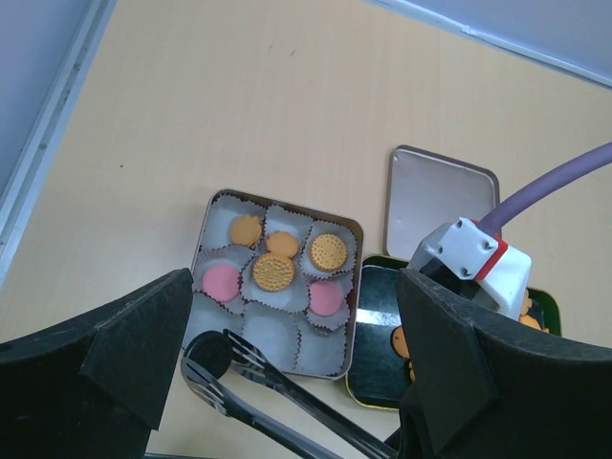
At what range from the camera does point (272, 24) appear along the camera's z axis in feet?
1.833

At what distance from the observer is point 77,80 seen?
1.505 feet

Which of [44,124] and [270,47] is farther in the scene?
[270,47]

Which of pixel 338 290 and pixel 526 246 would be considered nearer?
pixel 338 290

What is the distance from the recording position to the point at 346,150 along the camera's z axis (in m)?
0.529

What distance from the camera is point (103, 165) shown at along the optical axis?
1.426 ft

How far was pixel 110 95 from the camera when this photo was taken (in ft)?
1.514

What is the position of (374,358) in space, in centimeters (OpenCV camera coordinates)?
(7.9, 14.9, 45.1)

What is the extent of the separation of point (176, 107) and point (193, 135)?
0.146 feet

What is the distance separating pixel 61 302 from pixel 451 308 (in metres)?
0.412

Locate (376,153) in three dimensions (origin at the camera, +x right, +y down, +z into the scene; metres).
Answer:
(0.098, -0.118, 0.541)

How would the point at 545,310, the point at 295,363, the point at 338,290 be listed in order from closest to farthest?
the point at 295,363, the point at 338,290, the point at 545,310

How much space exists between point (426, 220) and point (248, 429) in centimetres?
35.0

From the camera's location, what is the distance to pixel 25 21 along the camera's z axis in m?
0.400

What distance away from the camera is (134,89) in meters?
0.472

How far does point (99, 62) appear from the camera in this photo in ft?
1.542

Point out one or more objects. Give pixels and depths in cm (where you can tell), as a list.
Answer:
- square tin (358, 287): 43.2 cm
- black cookie (211, 356)

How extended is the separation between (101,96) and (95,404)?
47.7 cm
